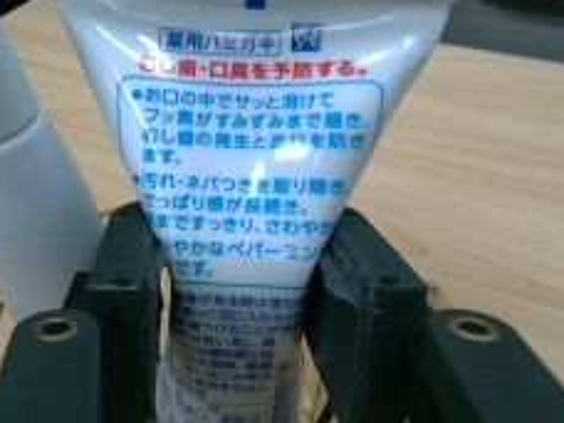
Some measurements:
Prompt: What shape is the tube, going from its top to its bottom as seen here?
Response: It is wide and flattened at the top and tapers to a narrower, rounded lower part.

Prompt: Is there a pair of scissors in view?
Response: No, there are no scissors in view.

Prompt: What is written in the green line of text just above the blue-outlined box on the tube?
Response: That line of text is red, not green.

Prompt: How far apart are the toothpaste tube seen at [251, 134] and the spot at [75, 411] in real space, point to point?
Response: Roughly 47 mm.

